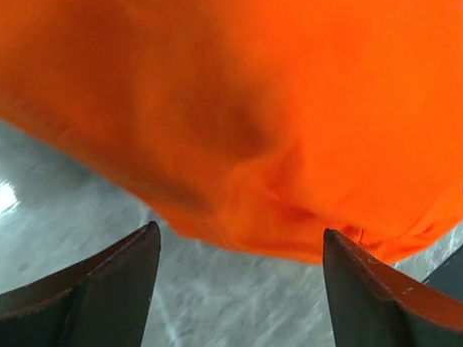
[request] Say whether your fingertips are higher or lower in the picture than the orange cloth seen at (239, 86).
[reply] Lower
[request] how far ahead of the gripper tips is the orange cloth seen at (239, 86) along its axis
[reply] 2.2 inches
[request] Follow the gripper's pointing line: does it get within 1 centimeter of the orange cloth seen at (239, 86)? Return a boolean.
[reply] False
